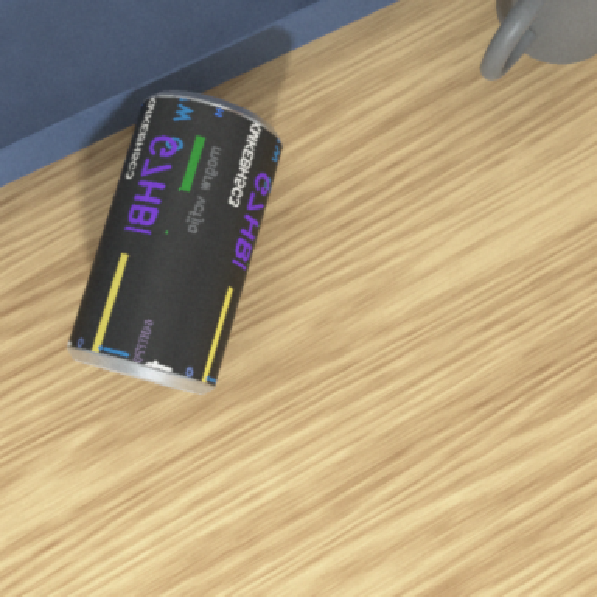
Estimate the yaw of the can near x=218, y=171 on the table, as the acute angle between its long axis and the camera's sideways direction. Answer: 75°
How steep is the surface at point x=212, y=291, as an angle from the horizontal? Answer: 47°
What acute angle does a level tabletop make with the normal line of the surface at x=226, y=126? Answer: 69°
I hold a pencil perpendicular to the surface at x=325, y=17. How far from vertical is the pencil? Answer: 90°
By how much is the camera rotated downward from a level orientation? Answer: 81°
